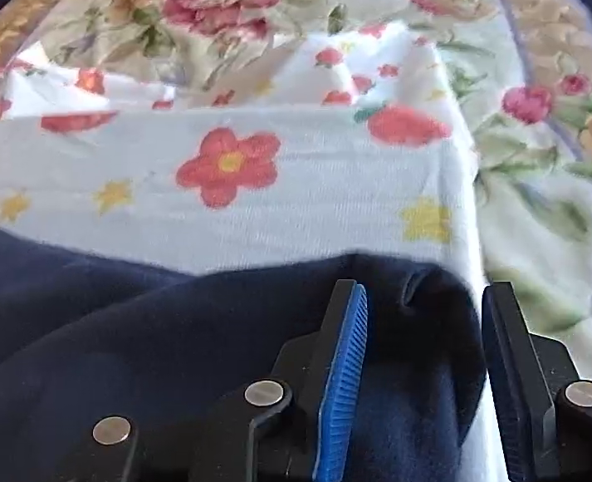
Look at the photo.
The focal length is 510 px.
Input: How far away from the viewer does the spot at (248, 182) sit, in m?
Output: 0.283 m
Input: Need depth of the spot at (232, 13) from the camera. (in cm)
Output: 90.2 cm
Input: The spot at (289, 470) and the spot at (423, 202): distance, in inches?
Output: 8.2 in
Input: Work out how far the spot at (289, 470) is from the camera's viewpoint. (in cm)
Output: 7.0 cm
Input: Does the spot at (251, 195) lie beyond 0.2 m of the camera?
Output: Yep
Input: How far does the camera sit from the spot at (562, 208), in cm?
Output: 53.7 cm
